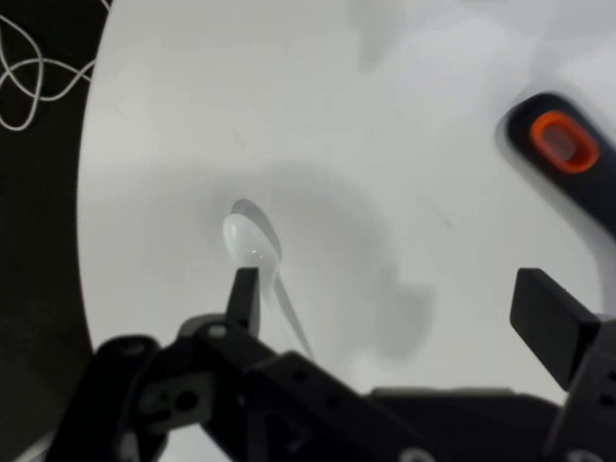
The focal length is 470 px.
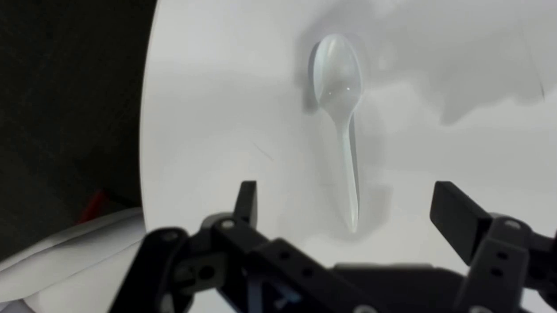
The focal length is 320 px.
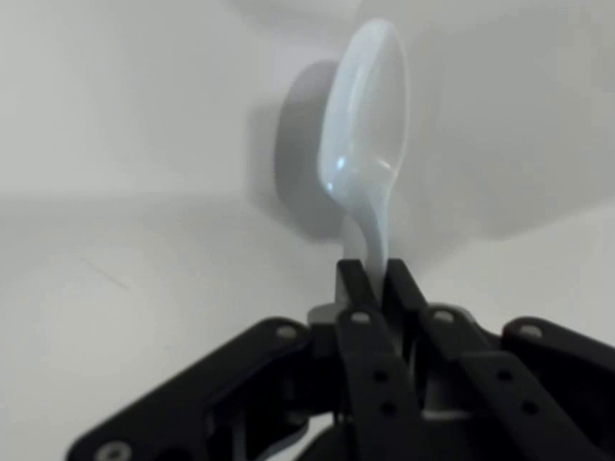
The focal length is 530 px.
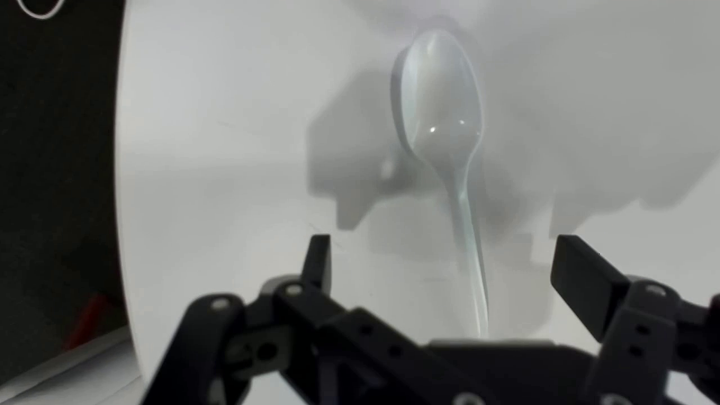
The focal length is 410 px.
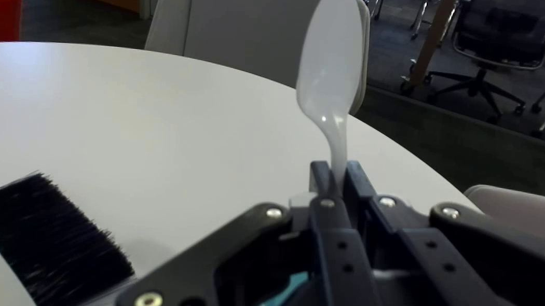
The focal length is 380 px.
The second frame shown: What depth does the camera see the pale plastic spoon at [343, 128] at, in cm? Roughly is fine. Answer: 23
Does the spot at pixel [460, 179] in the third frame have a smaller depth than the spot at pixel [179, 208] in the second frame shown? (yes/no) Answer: Yes.
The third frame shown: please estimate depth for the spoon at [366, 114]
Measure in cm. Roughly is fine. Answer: 17
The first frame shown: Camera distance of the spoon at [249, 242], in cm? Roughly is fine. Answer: 32
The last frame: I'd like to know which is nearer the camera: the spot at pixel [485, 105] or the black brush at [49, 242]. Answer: black brush at [49, 242]
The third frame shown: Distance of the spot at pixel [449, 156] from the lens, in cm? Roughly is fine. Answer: 18
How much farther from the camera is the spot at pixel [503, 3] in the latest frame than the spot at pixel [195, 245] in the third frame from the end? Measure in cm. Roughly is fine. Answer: 224
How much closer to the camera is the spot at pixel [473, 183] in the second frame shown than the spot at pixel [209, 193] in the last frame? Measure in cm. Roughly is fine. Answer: 15
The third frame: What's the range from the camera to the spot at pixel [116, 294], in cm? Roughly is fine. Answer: 18
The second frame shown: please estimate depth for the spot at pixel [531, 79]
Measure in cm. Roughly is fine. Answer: 20
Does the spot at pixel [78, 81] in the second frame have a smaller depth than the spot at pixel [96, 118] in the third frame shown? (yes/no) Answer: No.
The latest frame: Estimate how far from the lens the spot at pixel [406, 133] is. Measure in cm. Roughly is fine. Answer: 234
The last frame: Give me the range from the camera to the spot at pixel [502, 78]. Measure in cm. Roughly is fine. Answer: 333
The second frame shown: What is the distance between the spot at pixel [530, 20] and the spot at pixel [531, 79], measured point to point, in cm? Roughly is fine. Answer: 4
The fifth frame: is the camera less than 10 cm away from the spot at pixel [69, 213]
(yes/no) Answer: No.
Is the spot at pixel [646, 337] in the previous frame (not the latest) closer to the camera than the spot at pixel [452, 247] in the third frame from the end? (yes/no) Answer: Yes.
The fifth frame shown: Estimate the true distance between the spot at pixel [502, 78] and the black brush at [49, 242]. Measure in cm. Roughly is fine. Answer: 380
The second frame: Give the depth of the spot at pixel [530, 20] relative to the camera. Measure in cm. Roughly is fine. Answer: 19
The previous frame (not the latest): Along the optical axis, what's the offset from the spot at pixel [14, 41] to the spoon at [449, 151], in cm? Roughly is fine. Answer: -72
